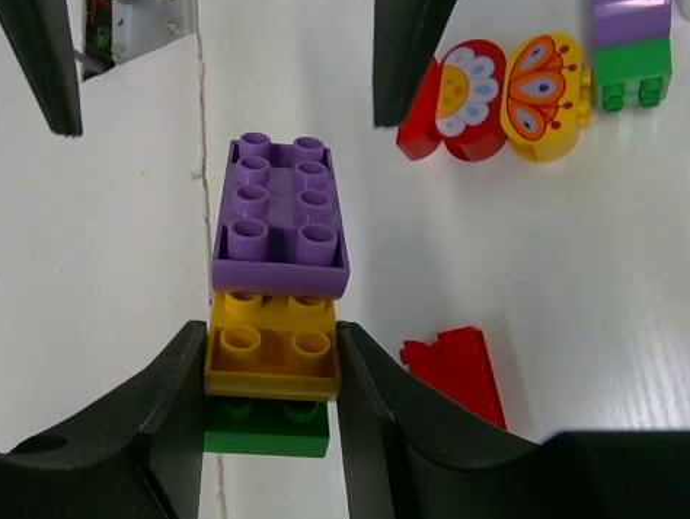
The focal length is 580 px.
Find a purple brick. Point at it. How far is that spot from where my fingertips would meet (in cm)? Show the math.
Where the fingertips would meet: pixel (272, 339), depth ≈ 14.9 cm
Purple brick: pixel (280, 245), depth ≈ 13.9 cm
Forward = object depth - fingertip depth = 13.9 - 14.9 = -1.0 cm
Right of the fingertips ≈ 0.2 cm
Down from the fingertips ≈ -2.4 cm
Distance = √(forward² + right² + down²) = √((-1.0)² + 0.2² + (-2.4)²) = 2.6 cm
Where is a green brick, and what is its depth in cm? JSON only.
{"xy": [264, 427], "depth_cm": 14.1}
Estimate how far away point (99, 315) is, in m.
0.464
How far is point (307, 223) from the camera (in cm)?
13.6
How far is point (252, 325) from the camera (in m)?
0.137
